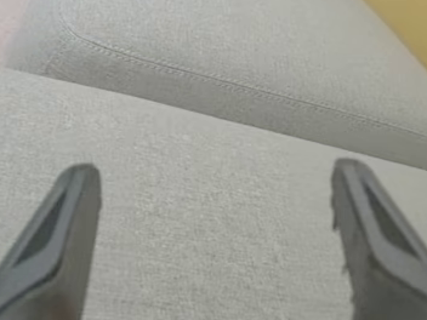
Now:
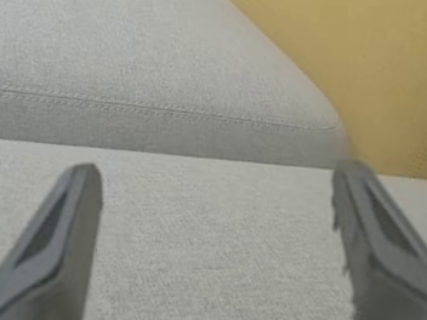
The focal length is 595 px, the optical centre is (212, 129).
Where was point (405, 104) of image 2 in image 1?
out of view
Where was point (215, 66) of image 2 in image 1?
[359, 70]
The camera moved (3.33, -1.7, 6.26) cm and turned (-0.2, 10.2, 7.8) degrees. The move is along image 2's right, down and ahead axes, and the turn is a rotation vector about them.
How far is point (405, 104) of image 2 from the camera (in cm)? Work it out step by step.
In image 1: out of view, so can't triangulate
Depth ~ 70.6 cm
